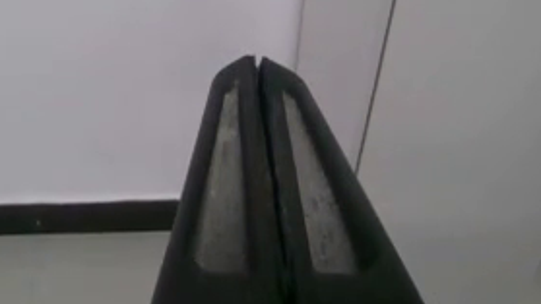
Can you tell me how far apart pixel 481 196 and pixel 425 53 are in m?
0.201

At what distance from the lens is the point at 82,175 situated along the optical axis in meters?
0.875

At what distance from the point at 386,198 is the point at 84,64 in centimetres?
39.3

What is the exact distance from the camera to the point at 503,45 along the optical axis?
49.9 cm

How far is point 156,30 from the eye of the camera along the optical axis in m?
0.733

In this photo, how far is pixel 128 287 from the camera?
894 millimetres

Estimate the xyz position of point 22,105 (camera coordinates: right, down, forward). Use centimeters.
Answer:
(-31.9, -6.0, 77.7)

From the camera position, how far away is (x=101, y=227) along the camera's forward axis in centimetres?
93.5

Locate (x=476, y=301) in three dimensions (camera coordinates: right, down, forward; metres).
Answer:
(0.234, 0.171, 0.774)

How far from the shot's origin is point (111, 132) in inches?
32.71

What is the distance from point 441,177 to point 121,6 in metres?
0.392

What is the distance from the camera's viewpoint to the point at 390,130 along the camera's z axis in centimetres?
54.4

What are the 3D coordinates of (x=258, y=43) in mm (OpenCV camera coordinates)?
(-17, -133, 762)

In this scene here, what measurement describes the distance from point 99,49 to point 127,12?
0.199ft

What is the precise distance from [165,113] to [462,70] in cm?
42.4

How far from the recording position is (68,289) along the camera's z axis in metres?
0.880

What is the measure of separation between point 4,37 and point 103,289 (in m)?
0.381

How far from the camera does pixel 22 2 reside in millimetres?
683
